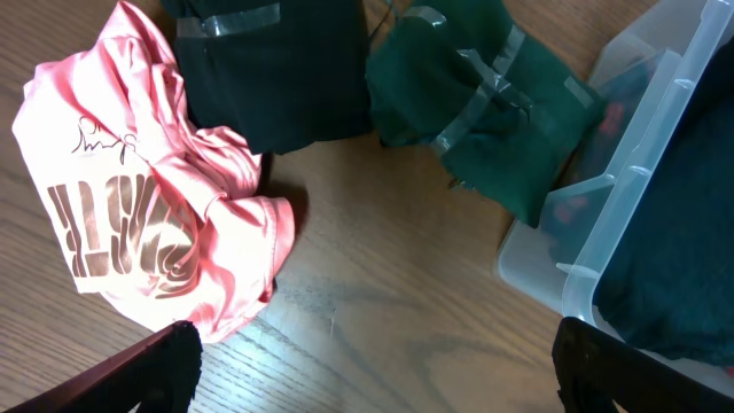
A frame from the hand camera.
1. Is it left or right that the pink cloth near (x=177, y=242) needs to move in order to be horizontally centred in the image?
right
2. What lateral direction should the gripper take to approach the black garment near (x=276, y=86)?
left
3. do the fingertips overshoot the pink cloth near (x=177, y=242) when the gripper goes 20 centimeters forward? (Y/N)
Y
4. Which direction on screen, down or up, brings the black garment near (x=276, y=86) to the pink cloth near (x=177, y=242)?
down
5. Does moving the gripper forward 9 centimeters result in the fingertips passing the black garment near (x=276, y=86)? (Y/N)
N
